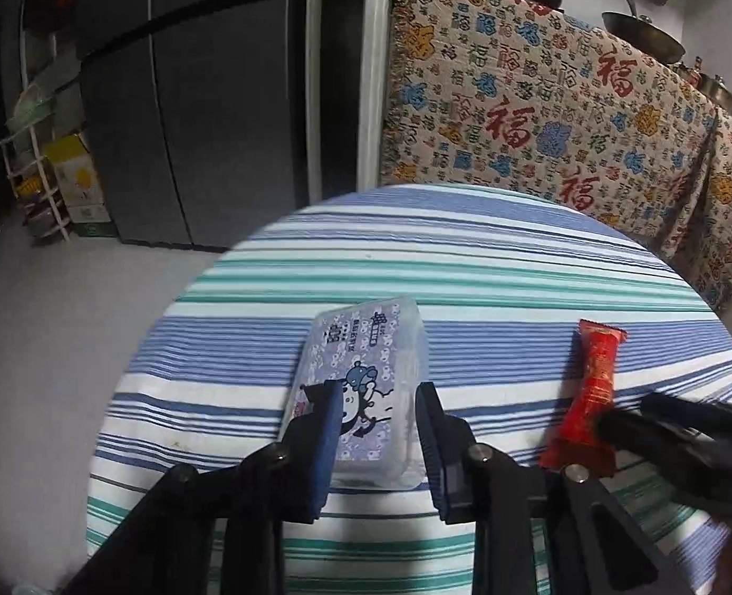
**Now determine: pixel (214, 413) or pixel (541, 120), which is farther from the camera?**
Pixel (541, 120).

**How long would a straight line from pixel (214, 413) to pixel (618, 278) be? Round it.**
14 in.

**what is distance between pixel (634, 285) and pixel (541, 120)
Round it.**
21 in.

